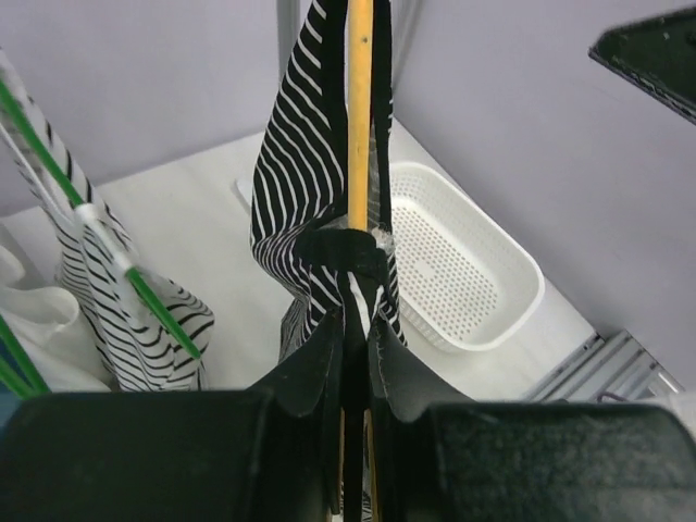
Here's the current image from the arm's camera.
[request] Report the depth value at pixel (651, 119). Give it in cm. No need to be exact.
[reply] 60
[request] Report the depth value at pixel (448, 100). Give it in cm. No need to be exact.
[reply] 90
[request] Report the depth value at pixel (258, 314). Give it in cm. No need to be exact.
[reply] 68
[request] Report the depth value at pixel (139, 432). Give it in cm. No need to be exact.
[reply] 3
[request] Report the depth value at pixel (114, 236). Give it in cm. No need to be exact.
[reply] 26
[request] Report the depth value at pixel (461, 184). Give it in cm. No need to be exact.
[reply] 97
